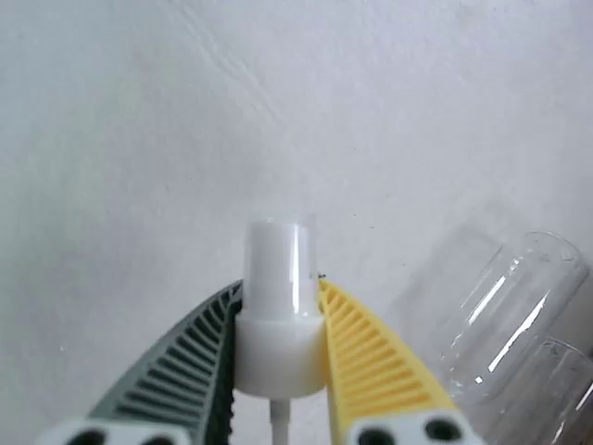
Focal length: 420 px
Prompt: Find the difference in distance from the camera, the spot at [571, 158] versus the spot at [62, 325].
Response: 5.2 cm

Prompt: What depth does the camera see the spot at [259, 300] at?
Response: 11.2 cm

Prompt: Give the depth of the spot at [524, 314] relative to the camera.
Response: 23.6 cm

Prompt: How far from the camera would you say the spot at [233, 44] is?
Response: 25.7 cm

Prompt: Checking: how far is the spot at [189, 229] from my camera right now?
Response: 22.8 cm

